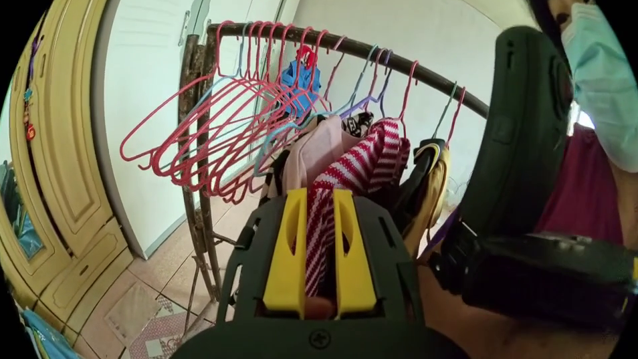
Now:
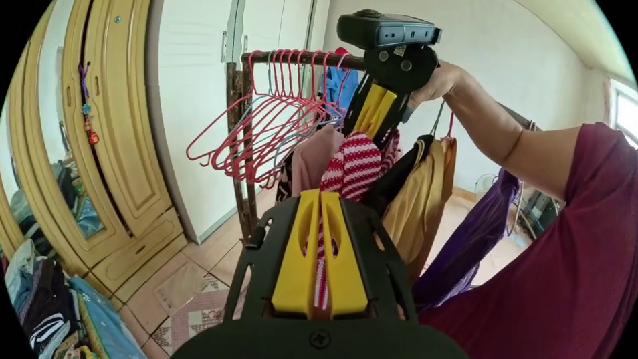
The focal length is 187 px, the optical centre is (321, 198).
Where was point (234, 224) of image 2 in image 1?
[183, 235]
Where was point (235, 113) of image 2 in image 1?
[188, 99]
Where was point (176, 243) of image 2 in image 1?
[121, 259]
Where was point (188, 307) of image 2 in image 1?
[145, 336]
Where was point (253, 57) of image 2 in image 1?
[222, 29]
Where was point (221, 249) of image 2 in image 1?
[170, 265]
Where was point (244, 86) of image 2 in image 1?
[205, 64]
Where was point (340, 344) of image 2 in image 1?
on the gripper
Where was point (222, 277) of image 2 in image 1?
[176, 298]
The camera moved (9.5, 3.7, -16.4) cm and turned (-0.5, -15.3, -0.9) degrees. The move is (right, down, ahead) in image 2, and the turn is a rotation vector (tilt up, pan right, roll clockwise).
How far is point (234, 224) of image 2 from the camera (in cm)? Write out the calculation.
Match in image 1: (183, 235)
Lens distortion: too large to triangulate
Estimated depth: about 234.7 cm
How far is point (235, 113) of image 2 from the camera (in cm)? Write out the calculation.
Match in image 1: (188, 99)
Lens distortion: too large to triangulate
Estimated depth: about 79.6 cm
